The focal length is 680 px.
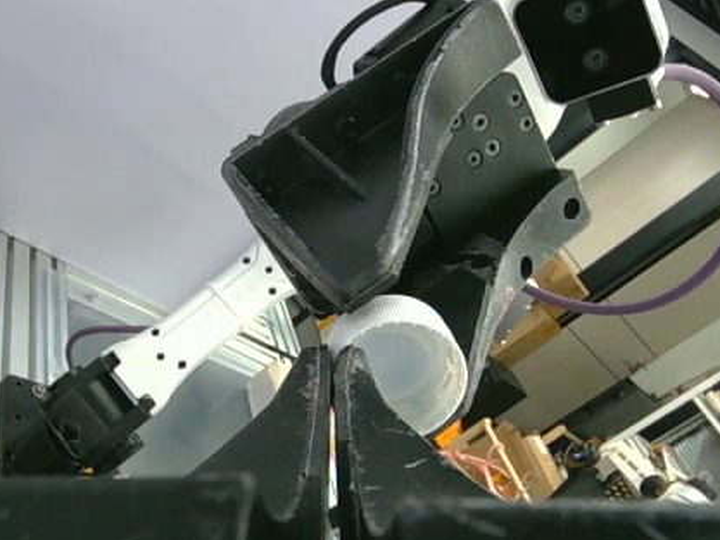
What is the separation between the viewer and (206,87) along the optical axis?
0.731 meters

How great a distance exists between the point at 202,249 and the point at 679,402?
3261 millimetres

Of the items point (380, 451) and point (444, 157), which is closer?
point (380, 451)

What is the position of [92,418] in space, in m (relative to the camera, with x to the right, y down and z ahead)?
(-0.217, 0.120, 0.535)

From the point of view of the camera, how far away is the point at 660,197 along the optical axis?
13.481ft

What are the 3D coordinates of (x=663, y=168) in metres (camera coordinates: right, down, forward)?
(1.842, -0.619, 4.173)

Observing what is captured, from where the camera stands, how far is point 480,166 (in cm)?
23.2

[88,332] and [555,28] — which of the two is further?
[88,332]

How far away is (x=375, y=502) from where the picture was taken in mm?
70

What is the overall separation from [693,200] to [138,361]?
4.065 meters

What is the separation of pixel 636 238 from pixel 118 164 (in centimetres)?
384.9

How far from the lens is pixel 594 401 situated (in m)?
4.290

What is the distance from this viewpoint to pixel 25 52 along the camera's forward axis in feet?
2.096

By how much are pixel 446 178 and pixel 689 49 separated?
14.994 feet

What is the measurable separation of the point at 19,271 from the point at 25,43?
10.54 inches

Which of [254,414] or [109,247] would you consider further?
[254,414]

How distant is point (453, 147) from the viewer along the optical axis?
22.7 cm

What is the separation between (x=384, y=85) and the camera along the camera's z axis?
8.03 inches

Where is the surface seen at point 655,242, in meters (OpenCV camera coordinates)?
(1.725, -0.161, 4.022)

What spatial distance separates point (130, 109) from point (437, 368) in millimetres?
661

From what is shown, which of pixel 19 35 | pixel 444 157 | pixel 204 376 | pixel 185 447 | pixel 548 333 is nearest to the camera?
pixel 444 157

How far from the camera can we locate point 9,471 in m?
0.574

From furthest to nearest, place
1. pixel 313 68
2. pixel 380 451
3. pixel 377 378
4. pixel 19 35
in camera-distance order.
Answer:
pixel 313 68 → pixel 19 35 → pixel 377 378 → pixel 380 451
